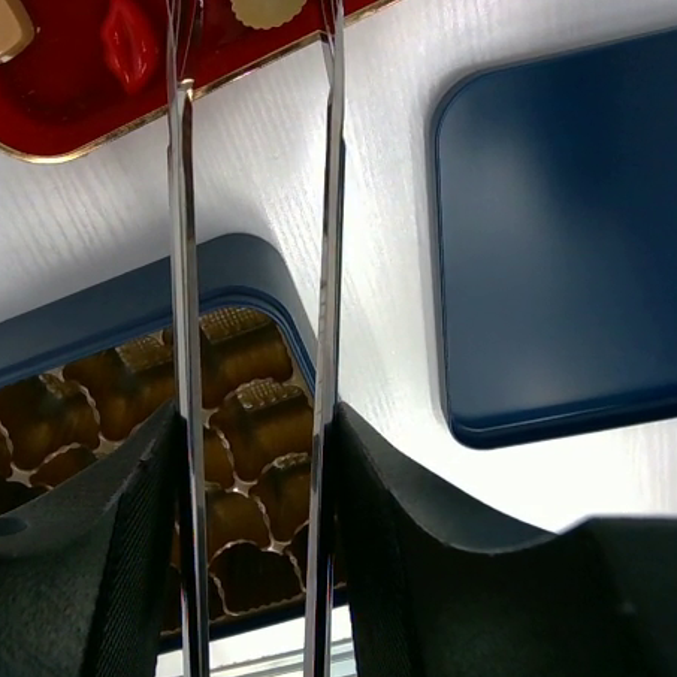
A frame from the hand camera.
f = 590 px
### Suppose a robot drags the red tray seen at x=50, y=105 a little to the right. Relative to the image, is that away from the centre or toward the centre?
Toward the centre

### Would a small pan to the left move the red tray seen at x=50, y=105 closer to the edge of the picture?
No

